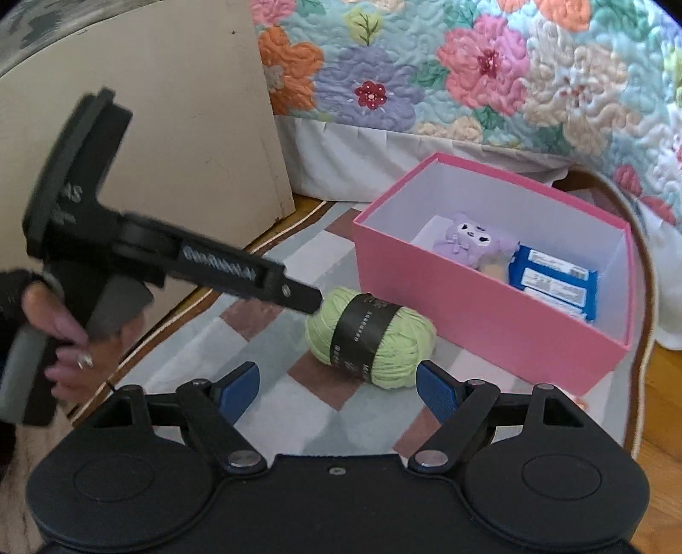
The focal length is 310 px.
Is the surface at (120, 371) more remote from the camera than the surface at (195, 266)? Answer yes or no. Yes.
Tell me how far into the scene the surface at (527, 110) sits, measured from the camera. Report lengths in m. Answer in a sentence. The depth is 0.294 meters.
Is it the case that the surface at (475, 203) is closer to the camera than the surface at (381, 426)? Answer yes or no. No.
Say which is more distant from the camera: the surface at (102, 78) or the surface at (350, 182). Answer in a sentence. The surface at (350, 182) sits farther back.
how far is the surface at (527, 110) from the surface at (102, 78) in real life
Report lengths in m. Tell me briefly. Somewhere around 0.482 meters.
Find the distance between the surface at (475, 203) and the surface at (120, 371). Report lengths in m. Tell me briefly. About 0.524 meters.
